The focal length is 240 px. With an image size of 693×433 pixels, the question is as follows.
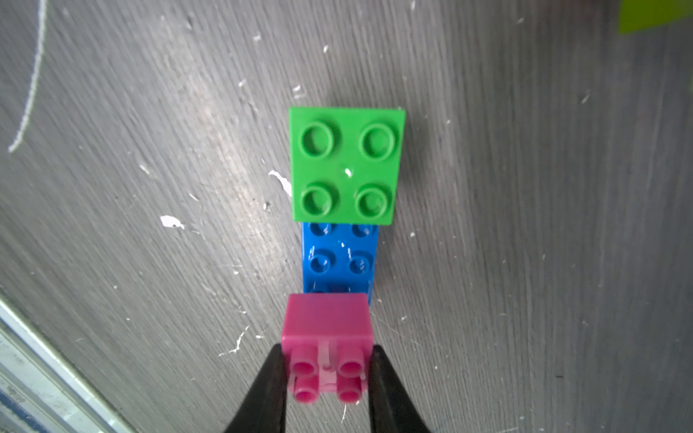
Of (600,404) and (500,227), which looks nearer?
(500,227)

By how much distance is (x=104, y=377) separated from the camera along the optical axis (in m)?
0.164

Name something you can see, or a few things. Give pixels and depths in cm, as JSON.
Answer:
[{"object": "pink brick", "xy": [326, 318], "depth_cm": 8.7}]

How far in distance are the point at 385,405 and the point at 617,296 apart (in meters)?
0.150

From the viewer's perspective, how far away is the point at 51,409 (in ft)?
0.581

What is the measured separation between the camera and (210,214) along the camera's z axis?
118 mm

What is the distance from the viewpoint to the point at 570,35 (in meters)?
0.088

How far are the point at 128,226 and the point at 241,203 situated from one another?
2.36 inches

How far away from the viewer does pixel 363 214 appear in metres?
0.076

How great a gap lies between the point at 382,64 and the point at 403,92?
0.042 ft

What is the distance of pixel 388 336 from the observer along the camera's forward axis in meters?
0.143

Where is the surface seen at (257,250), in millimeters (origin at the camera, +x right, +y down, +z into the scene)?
(-40, 16, 124)

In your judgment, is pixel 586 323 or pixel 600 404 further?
pixel 600 404

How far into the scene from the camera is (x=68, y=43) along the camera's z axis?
9.3 centimetres

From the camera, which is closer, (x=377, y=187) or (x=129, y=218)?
(x=377, y=187)

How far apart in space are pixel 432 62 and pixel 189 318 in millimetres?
172

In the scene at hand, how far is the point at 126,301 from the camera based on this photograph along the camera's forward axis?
139 mm

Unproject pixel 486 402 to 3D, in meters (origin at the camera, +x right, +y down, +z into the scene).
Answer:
(0.101, 0.116, 0.163)
